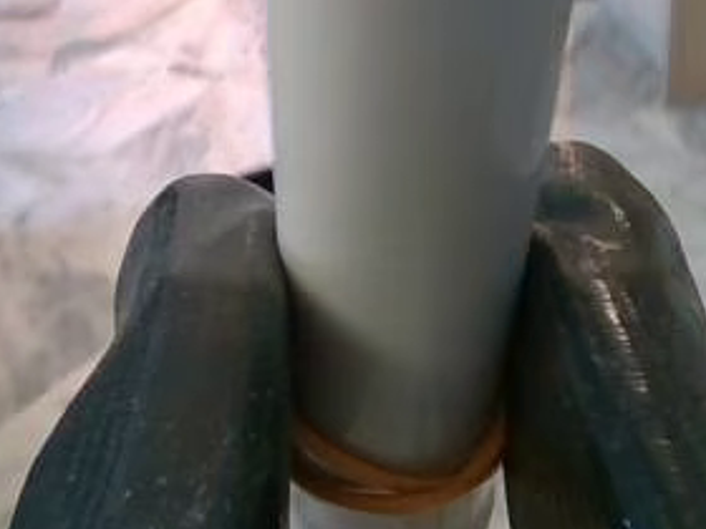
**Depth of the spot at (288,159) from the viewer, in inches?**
I'd estimate 3.1 inches.

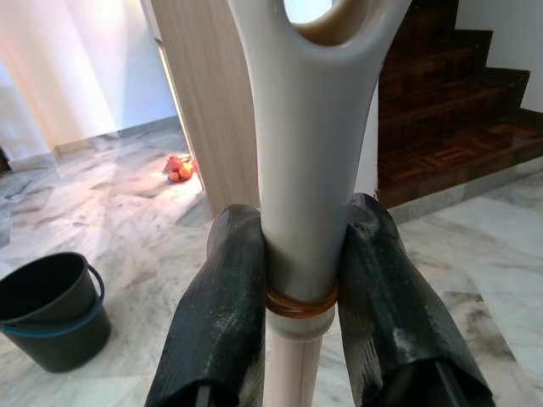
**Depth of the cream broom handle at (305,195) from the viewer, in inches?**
I'd estimate 2.8 inches.

